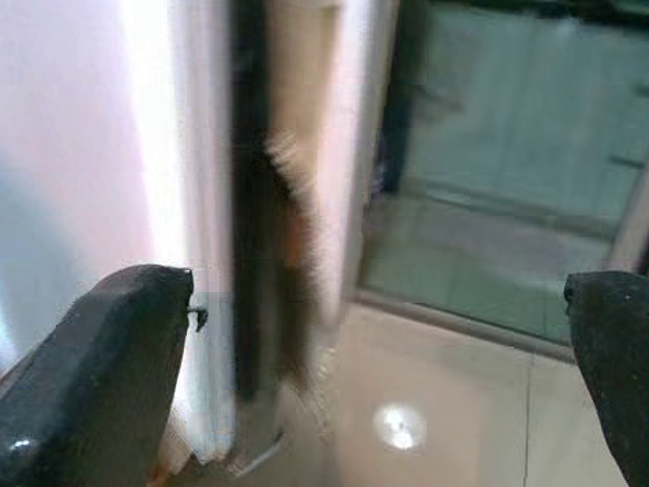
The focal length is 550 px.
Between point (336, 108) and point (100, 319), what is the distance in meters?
0.94

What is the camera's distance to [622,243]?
1.09m

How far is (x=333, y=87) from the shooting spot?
96.1 centimetres

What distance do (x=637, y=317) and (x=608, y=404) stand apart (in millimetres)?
17

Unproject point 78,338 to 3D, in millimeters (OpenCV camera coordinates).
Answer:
(-30, 12, 69)

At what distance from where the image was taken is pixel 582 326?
0.307 feet

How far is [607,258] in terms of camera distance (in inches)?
46.40

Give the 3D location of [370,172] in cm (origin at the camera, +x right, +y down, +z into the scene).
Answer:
(9.4, -14.5, 112.1)

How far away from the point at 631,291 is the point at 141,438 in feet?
0.25

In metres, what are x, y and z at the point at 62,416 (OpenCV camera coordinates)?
(-0.028, 0.018, 0.060)

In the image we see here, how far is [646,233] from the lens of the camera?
1.06 meters

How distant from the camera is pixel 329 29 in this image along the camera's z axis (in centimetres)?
90.8

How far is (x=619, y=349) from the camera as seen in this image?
8.1 cm

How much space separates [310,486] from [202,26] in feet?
2.92

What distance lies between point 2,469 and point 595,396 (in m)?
0.08

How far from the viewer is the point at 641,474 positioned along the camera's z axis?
0.254ft

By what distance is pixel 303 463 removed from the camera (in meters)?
0.96
